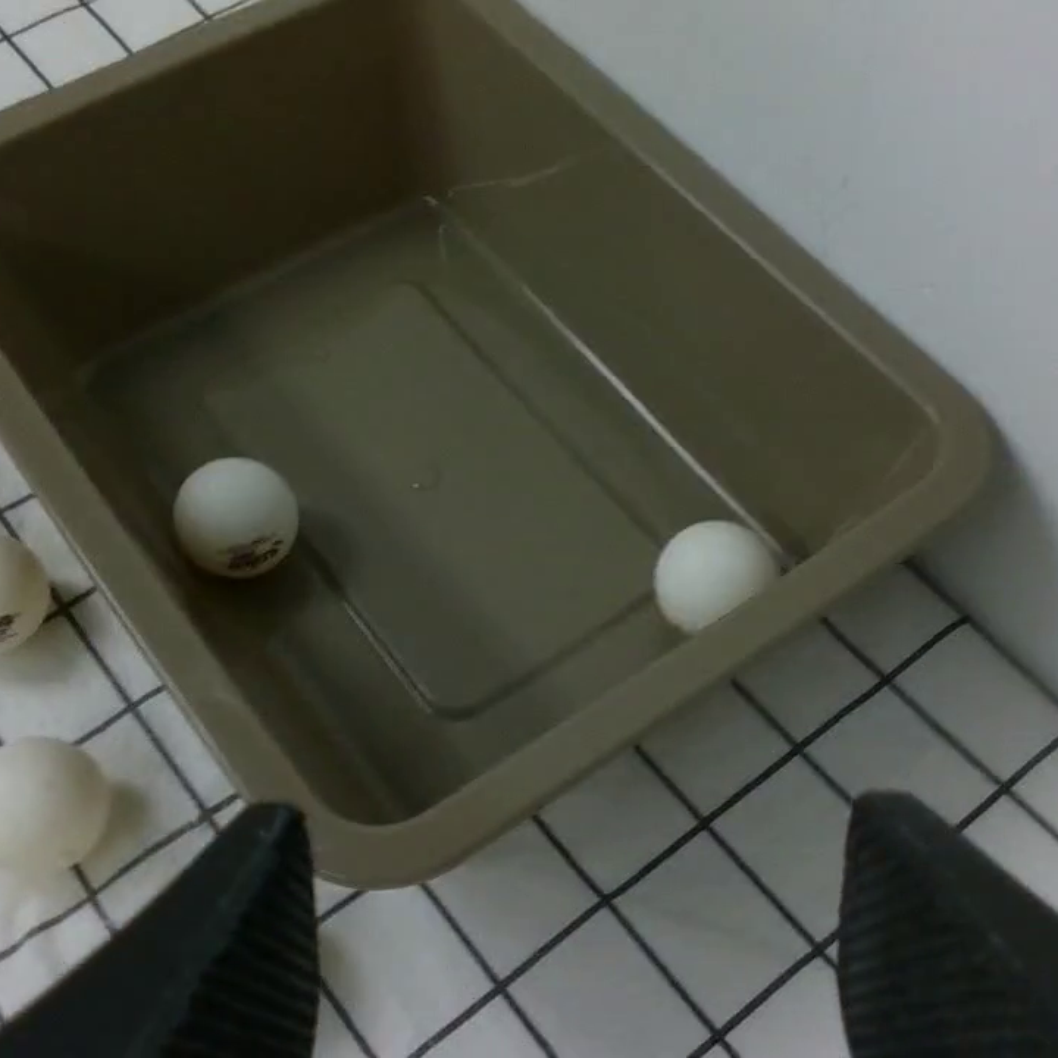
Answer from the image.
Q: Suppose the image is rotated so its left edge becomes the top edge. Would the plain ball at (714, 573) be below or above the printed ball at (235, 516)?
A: below
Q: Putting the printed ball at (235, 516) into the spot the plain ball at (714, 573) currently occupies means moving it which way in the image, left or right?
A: right
